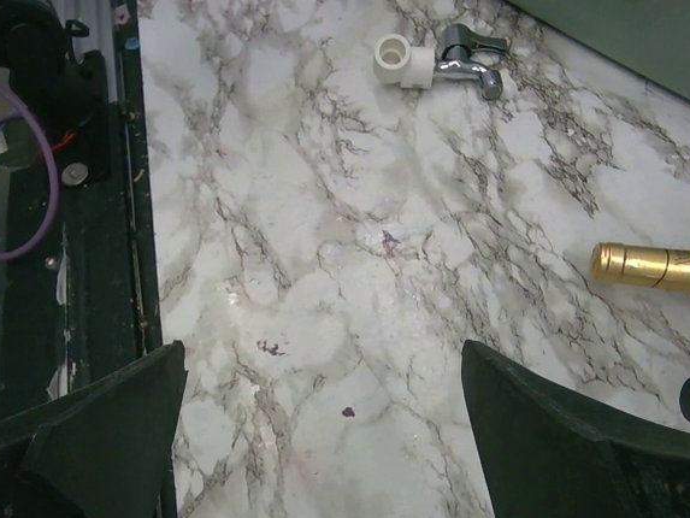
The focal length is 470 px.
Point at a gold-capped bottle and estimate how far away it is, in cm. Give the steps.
Pixel: (674, 270)
Endpoints: (655, 287), (658, 248)
Span in pixels = sqrt((658 - 655)^2 + (287 - 248)^2) = 39 px
True span ≈ 2.6 cm
Distance from the camera = focal length * true span / span in pixels = 470 * 2.6 / 39 = 31.3 cm
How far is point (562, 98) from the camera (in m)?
0.45
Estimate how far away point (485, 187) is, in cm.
41.7
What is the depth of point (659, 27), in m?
0.39
